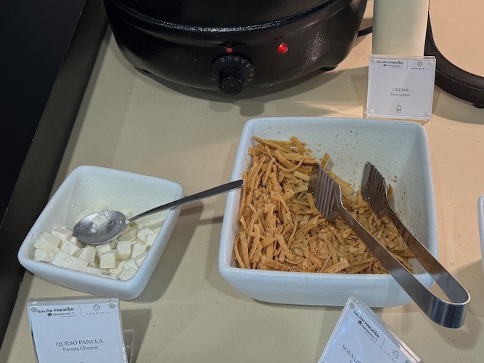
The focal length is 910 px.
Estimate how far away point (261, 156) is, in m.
0.90
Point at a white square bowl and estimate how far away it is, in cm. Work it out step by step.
Position in the image: (348, 165)
Edges: (252, 296), (416, 124)
Apparent span = sqrt((416 - 252)^2 + (296 - 124)^2) = 238 px
True span ≈ 23.0 cm
Depth = focal length * true span / apparent span = 910 * 23.0 / 238 = 87.9 cm
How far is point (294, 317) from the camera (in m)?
0.82
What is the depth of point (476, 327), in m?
0.81
